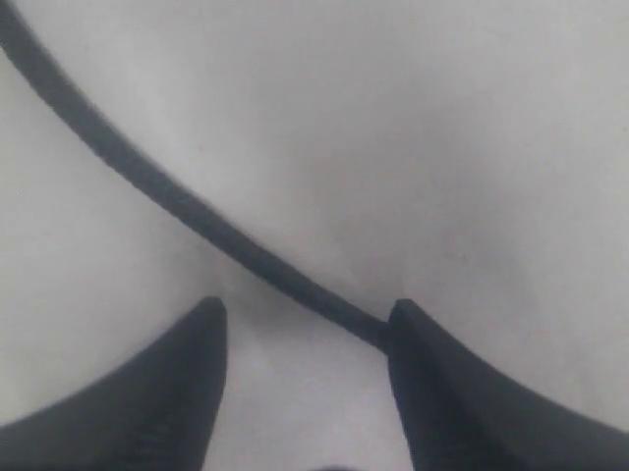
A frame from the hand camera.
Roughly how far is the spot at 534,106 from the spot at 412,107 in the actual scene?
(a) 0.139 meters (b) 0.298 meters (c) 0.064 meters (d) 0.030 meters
d
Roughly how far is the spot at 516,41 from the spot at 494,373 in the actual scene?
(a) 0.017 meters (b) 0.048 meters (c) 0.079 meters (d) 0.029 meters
c
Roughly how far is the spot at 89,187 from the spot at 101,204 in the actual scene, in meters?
0.005 meters.
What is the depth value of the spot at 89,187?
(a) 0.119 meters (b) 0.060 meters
a
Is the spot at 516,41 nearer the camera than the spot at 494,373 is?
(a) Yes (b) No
b
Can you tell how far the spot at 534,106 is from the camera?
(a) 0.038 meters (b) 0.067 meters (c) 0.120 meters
c
